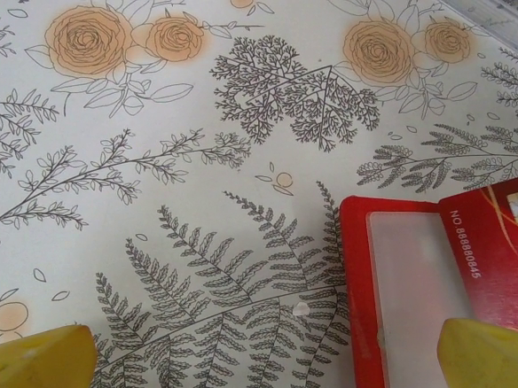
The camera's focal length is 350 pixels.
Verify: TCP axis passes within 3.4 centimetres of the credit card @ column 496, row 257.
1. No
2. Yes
1
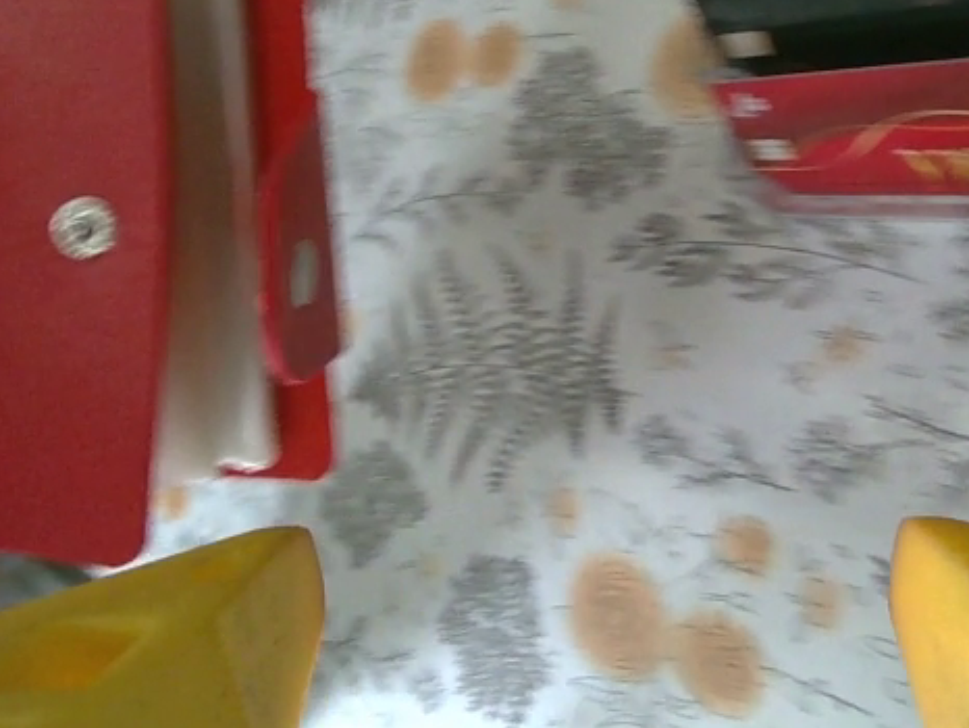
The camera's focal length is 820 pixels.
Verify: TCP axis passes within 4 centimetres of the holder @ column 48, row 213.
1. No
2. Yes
1
